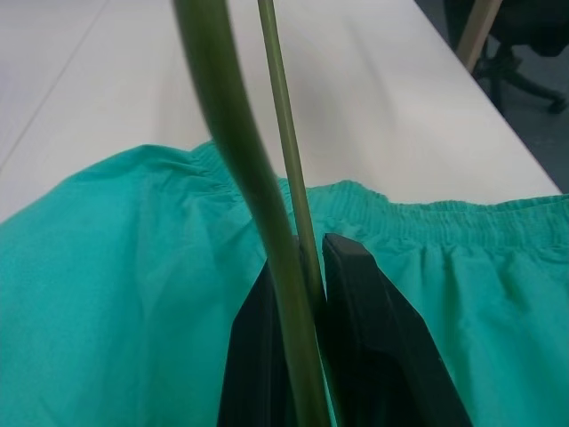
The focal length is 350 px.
From the look of it, the point at column 538, row 308 is 14.6cm from the camera.
The depth of the point at column 340, row 108 is 27.7cm.
Measured from the camera, the point at column 47, row 83 is 32.7cm away.
Measured point to point, the point at column 38, row 343 and the point at column 115, row 335 are 3.3cm apart.
The point at column 136, row 104 has a depth from the camera of 29.8cm.
The camera is separated from the point at column 115, row 335 by 15.2cm.
